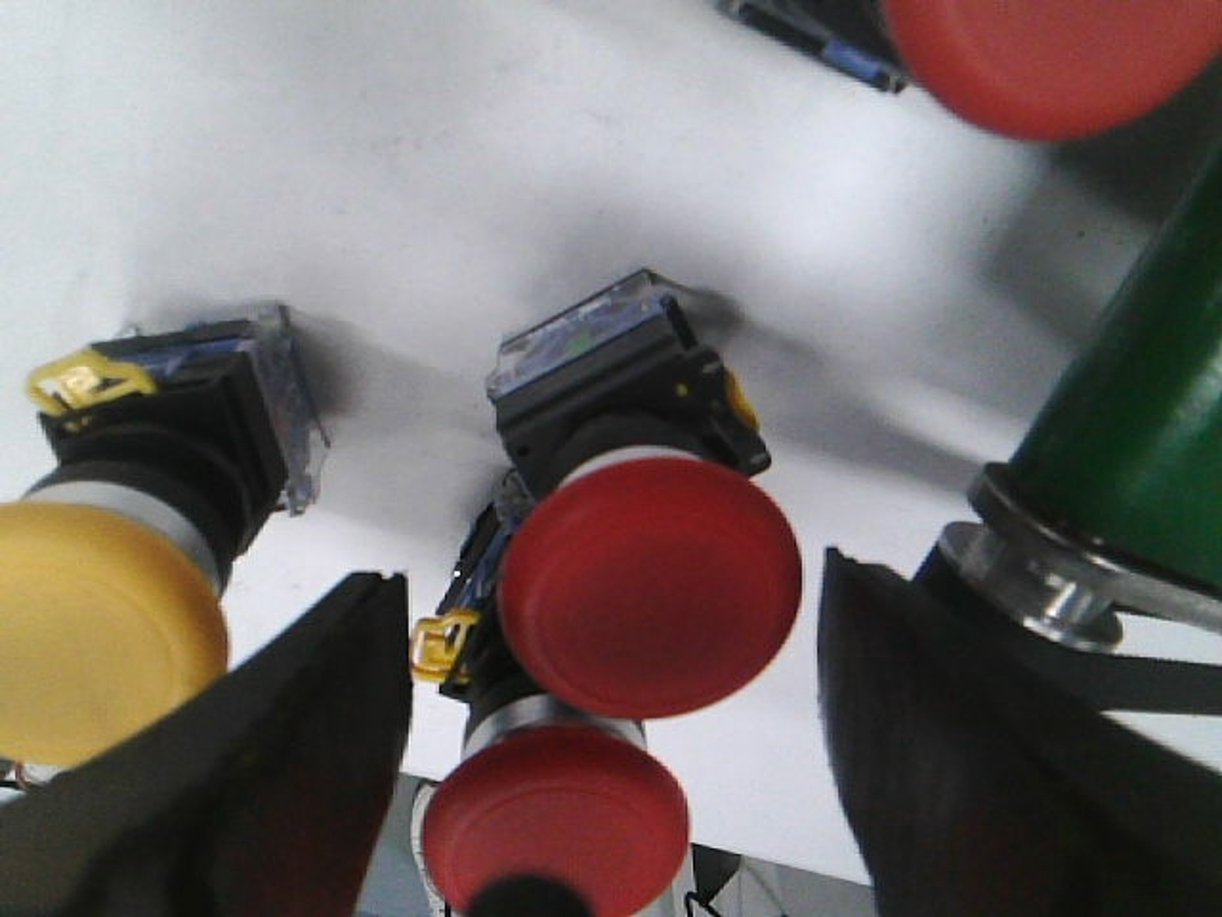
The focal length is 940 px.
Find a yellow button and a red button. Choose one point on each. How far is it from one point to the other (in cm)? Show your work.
Yellow button: at (111, 625), depth ≈ 11.2 cm
Red button: at (652, 583), depth ≈ 11.5 cm
Gap across the image ≈ 6.4 cm
Depth gap = 11.5 − 11.2 = 0.3 cm
Distance = √(gap across the image² + depth gap²) = √(6.4² + 0.3²) = 6.4 cm
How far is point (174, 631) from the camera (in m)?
0.113
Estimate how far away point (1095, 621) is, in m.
0.133
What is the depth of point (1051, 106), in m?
0.094
